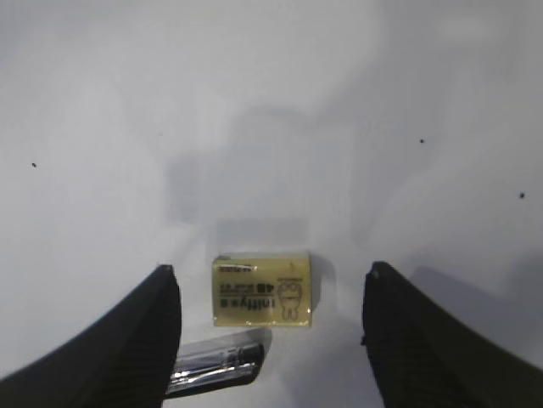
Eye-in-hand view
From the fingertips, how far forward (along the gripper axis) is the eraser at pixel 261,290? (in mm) 8 mm
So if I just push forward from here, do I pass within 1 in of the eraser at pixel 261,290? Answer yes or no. yes
